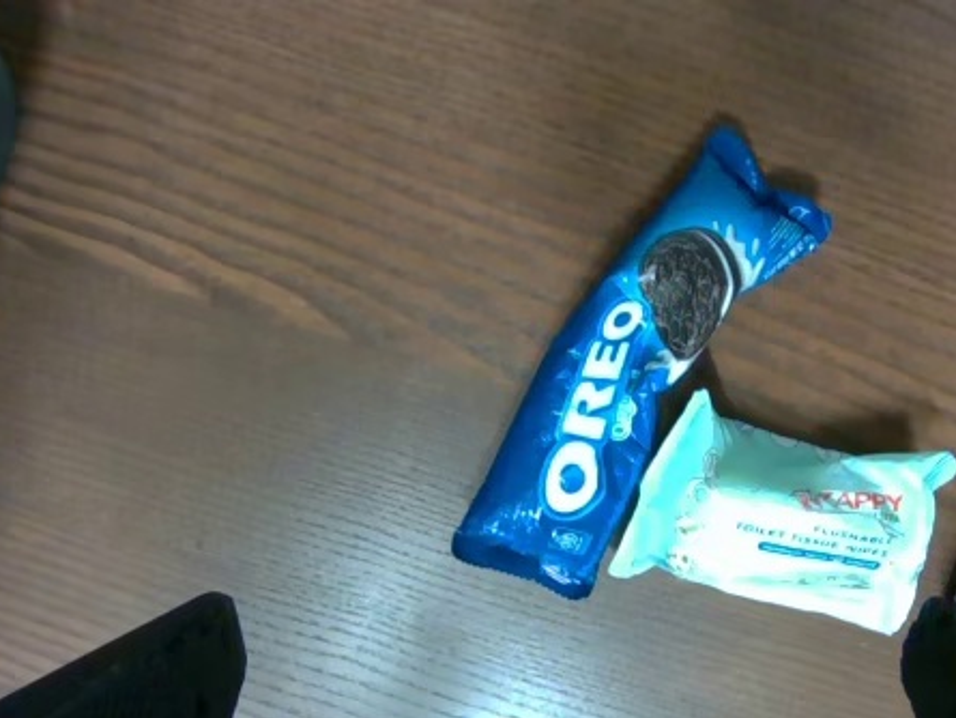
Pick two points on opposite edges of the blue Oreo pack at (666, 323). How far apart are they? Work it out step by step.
True size ≈ 18.8 cm
Opposite edges: (502, 571), (764, 177)
Size in pixels = sqrt((764 - 502)^2 + (571 - 177)^2) = 473 px
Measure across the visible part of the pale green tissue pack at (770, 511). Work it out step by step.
True size ≈ 11.1 cm
Opposite edges: (644, 480), (927, 550)
Size in pixels = sqrt((927 - 644)^2 + (550 - 480)^2) = 292 px
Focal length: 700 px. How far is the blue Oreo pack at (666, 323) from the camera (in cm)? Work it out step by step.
Depth = focal length * true size / size in pixels = 700 * 18.8 / 473 = 27.8 cm
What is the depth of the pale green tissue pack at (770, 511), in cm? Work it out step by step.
Depth = focal length * true size / size in pixels = 700 * 11.1 / 292 = 26.6 cm
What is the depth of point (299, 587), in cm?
29.7
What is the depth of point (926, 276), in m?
0.29
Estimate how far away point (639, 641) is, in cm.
30.1
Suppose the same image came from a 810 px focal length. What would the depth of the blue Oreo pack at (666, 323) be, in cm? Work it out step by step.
Depth = focal length * true size / size in pixels = 810 * 18.8 / 473 = 32.2 cm
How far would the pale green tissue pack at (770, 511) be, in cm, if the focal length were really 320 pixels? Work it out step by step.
Depth = focal length * true size / size in pixels = 320 * 11.1 / 292 = 12.2 cm
